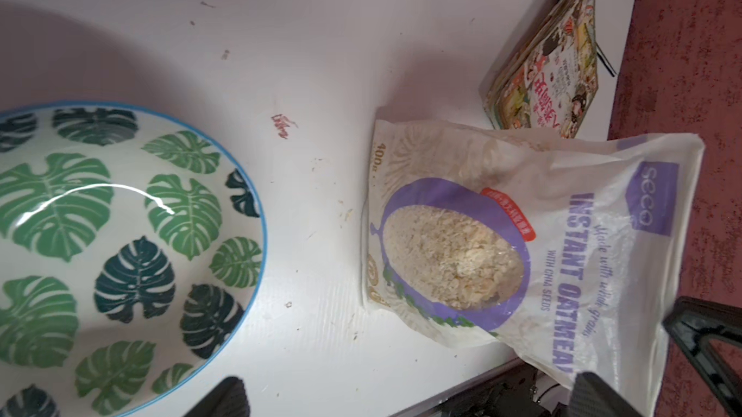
Relative to the hand, does the bag located at (523, 239) fall on the left or right?
=> The bag located at (523, 239)? right.
Robot, how far are your fingertips from the bowl located at (78, 223)?
=> It measures 17.3 cm.
In gripper-forward terms, how far away is the bag located at (523, 239) from the tips?
=> Close to 10.4 cm.
